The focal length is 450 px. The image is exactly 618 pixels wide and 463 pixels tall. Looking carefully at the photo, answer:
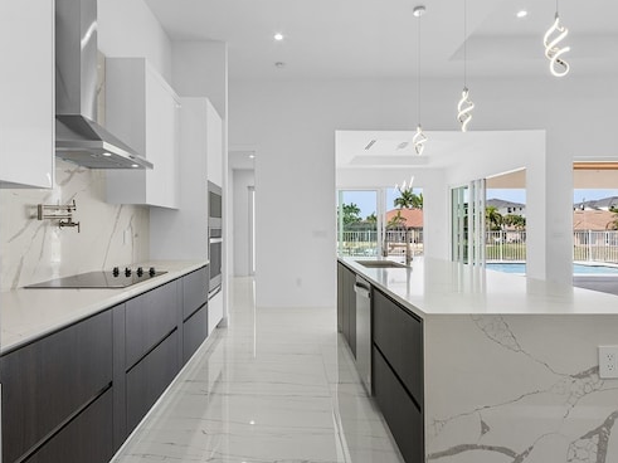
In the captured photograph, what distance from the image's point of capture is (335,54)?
560 cm

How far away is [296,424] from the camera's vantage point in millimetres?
2608

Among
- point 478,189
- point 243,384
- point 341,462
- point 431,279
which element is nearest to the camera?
point 341,462

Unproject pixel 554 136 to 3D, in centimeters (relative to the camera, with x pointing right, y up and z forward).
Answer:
(355, 137, 629)

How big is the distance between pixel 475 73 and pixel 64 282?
5.71 meters

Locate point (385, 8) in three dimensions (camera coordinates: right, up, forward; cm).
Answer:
(77, 223, 443)

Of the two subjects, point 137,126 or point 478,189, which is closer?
point 137,126

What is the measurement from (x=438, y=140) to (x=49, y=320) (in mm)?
7611

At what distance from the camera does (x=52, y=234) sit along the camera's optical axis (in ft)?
9.02

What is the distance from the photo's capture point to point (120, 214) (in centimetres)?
379

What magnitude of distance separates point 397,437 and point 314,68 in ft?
16.7

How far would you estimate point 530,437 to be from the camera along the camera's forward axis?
1631 mm

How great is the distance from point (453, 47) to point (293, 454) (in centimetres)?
492

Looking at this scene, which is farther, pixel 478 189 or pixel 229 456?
pixel 478 189

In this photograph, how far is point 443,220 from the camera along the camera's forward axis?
37.7ft

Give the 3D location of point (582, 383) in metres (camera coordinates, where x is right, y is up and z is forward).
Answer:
(1.02, -0.57, 1.62)

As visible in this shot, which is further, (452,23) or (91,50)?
(452,23)

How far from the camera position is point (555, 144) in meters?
6.30

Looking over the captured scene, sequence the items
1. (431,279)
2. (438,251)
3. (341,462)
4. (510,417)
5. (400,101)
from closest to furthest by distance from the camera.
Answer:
(510,417) → (341,462) → (431,279) → (400,101) → (438,251)

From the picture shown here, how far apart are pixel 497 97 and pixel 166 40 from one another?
4.49m

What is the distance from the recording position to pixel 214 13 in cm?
460

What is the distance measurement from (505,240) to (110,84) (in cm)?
965

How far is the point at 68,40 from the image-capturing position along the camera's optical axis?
248cm
